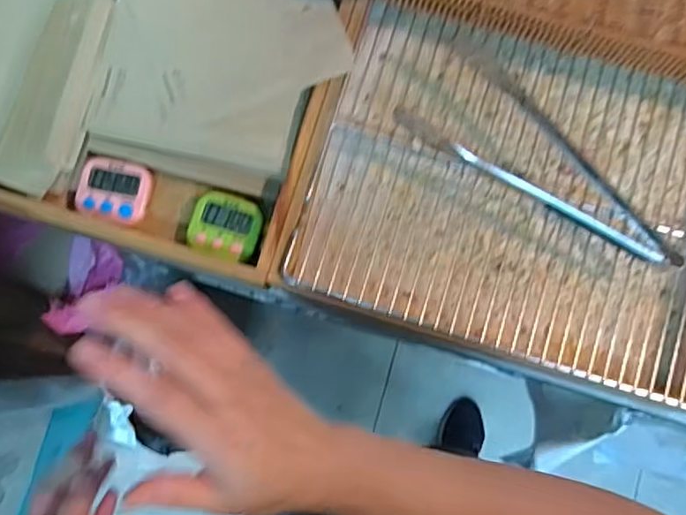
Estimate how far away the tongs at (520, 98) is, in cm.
56.1
